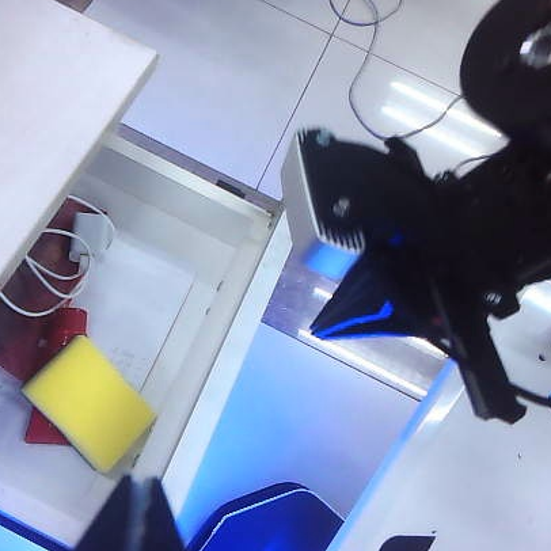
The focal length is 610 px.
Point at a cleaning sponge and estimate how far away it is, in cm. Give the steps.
Location: (88, 402)
Edges: (51, 361), (135, 450)
Size in the image = sqrt((135 - 51)**2 + (450 - 361)**2) = 122 px
Actual size ~ 10.9 cm
Depth = focal length * actual size / size in the image = 610 * 10.9 / 122 = 54.5 cm
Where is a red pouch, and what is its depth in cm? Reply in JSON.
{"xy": [53, 335], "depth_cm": 58.6}
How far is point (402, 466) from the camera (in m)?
0.443
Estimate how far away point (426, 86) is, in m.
1.774
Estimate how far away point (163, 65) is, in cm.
161.5
